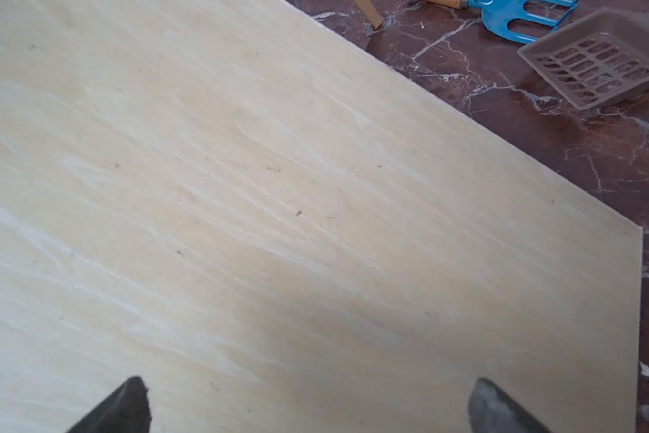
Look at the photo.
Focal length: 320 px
**Question:** How distant is the brown slotted scoop from the gripper fingertips in cm? Reply in plain English.
**Answer:** Roughly 40.6 cm.

**Question:** How far is the board seen at (180, 199) from me, looking through this camera in cm? Reply in plain English.
**Answer:** Maybe 15.2 cm.

**Question:** What planar move lines the claw up with the board seen at (180, 199), no forward motion in cm? Reply in plain English.
**Answer:** It needs 6.0 cm left and 2.4 cm up.

**Question:** Which way in the onboard image, up or down, gets the tool pointing at the blue garden fork? Reply in plain English.
**Answer:** Shift up, then it points at the blue garden fork.

